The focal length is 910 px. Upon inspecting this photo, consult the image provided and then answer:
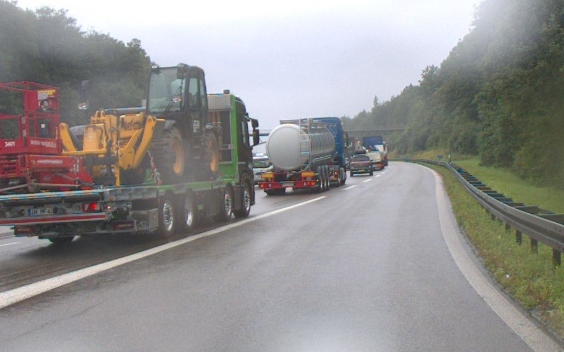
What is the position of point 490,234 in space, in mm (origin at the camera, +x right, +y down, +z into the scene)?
(3532, 952, 15215)

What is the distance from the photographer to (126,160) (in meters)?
18.3

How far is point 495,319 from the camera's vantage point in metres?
8.63

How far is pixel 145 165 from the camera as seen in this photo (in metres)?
20.4

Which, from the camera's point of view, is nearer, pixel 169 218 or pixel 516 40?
pixel 169 218

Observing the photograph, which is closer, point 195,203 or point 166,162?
point 166,162

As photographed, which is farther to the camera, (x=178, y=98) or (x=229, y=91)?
(x=229, y=91)

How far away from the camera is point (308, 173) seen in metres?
39.2

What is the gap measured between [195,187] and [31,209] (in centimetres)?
523

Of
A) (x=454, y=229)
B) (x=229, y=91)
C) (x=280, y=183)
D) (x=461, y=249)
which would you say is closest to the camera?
(x=461, y=249)

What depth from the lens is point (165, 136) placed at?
18.6 metres

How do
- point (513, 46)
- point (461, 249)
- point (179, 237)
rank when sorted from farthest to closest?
1. point (513, 46)
2. point (179, 237)
3. point (461, 249)

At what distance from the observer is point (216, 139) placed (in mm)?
22173

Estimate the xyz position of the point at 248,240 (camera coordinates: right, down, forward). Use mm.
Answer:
(-637, 1143, 16929)

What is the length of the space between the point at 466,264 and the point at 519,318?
464 cm

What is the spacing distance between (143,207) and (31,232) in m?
2.05

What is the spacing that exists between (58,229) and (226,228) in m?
4.38

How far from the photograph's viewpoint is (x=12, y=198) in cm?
1509

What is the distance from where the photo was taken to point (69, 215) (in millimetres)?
14983

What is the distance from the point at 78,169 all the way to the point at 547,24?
1310 inches

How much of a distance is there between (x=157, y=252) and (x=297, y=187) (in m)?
24.9

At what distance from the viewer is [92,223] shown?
16745 millimetres

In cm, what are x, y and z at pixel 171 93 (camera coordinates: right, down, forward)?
(-237, -170, 1954)
